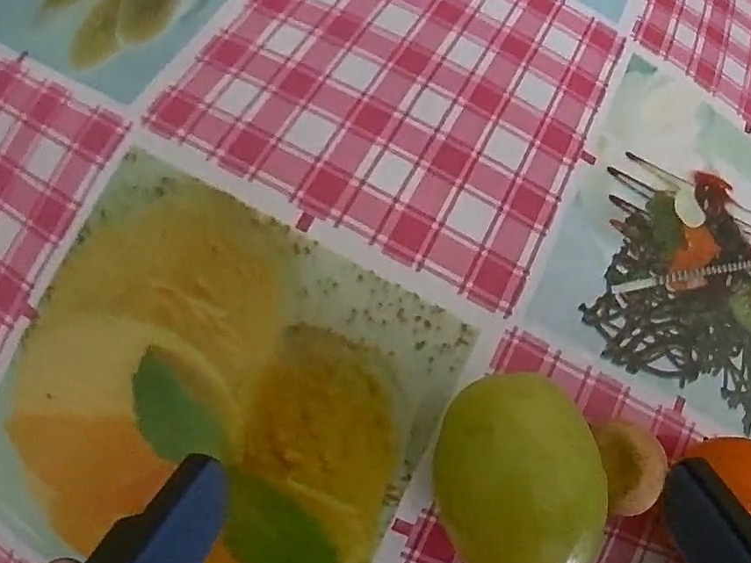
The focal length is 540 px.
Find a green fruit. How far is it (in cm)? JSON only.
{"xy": [518, 474], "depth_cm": 10.7}
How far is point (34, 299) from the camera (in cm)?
11.9
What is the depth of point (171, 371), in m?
0.12
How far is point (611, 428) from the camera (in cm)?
13.3
